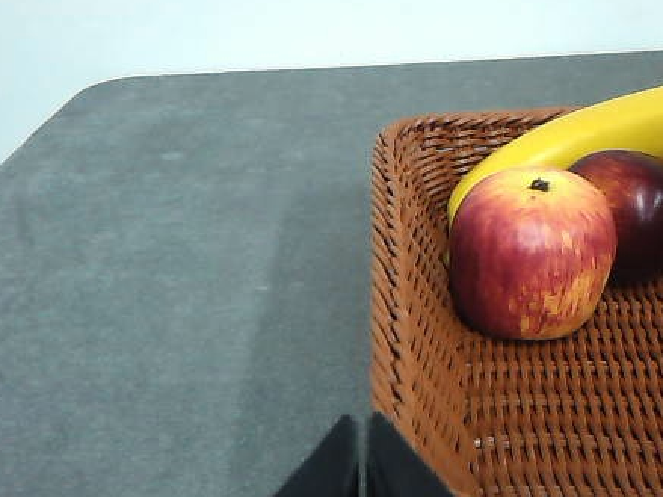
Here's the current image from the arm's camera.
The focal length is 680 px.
Q: What does the apple near (x=530, y=231) measure across?
A) 26 millimeters
B) 16 millimeters
C) 68 millimeters
D) 42 millimeters
A: C) 68 millimeters
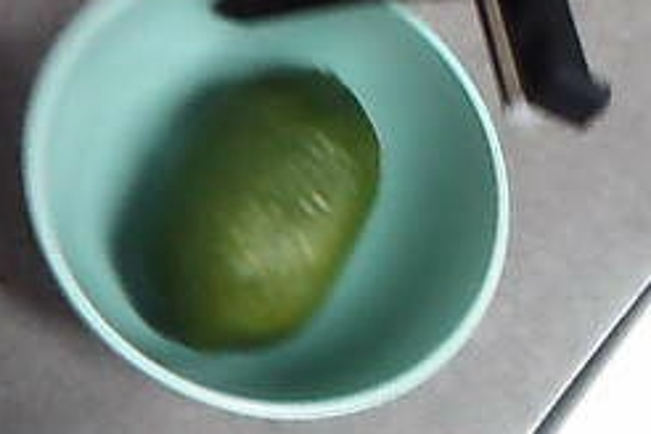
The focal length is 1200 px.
Q: What does the green avocado measure across?
A) 15 millimeters
B) 51 millimeters
C) 28 millimeters
A: B) 51 millimeters
